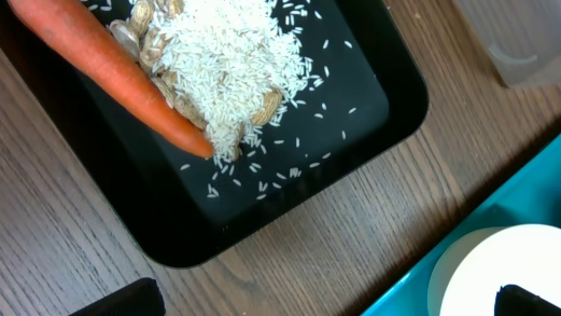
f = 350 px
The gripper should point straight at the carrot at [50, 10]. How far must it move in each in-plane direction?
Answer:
Left 5.7 inches, up 2.7 inches
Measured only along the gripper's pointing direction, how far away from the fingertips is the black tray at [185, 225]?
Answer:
~4.6 inches
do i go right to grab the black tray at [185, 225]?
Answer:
No
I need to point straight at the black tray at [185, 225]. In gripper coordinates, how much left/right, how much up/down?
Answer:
Left 3.6 inches, down 2.2 inches
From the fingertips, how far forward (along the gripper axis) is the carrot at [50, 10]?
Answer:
~5.1 inches
